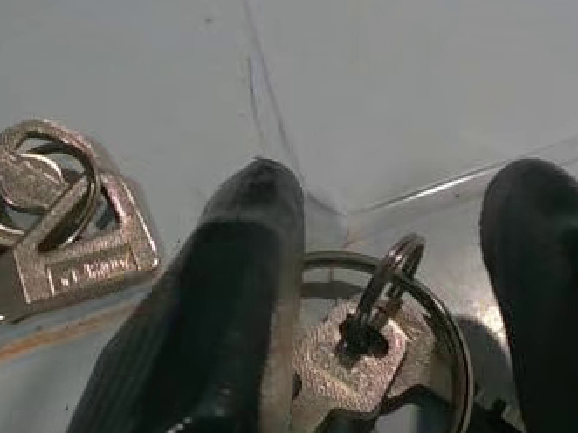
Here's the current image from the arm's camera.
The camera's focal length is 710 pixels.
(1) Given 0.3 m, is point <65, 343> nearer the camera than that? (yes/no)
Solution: Yes.
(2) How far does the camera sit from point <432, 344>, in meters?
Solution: 0.112 m.
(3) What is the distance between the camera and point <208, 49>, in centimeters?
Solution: 16.5 cm.
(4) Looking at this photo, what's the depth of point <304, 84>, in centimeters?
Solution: 15.7 cm.
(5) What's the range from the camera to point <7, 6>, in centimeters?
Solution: 17.8 cm.
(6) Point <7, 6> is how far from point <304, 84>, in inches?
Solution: 3.1 in.
